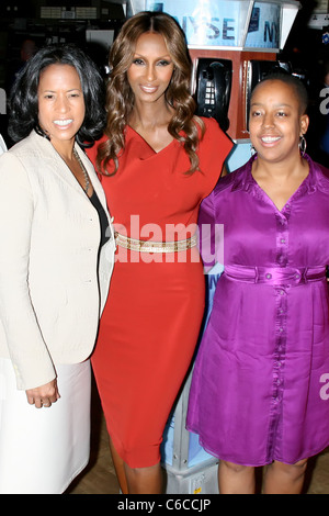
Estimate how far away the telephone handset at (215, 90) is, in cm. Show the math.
Opposite edges: (228, 59), (224, 131)
Actual span ≈ 27.8 cm
Apparent span = √((228 - 224)² + (131 - 59)²) = 72 px
Focal length ≈ 610 px
Depth = focal length · actual span / apparent span = 610 · 27.8 / 72 = 235.5 cm
